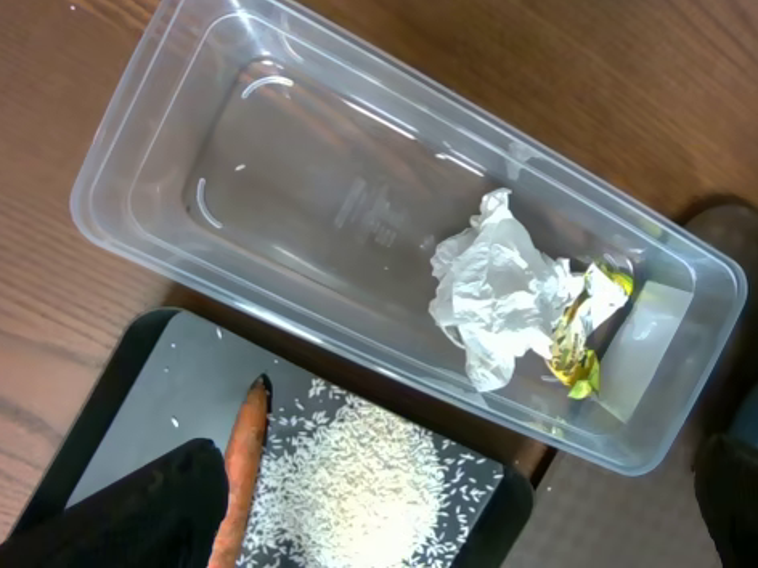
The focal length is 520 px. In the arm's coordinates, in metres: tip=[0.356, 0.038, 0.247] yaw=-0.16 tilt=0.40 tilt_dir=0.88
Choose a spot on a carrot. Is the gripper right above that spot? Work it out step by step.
Carrot: pixel (244, 450)
Spot straight below the gripper: (372, 289)
Offset right in the image ≈ -0.079 m
Offset up in the image ≈ -0.098 m
Image right, in the arm's axes = (cos(yaw), sin(yaw)) = (cos(-0.16), sin(-0.16)) = (0.987, -0.159)
Image up, in the arm's axes = (-sin(yaw), cos(yaw)) = (0.159, 0.987)
Move = offset right × image right + offset up × image up = -0.079 × (0.987, -0.159) + (-0.098) × (0.159, 0.987) = (-0.094, -0.084) m
New position = tip + move = (0.356, 0.038) + (-0.094, -0.084) = (0.262, -0.046) m
Distance to move = √((-0.094)² + (-0.084)²) = 0.126 m
Lined up (within 0.02 m)? 0.126 ≥ 0.02, so no
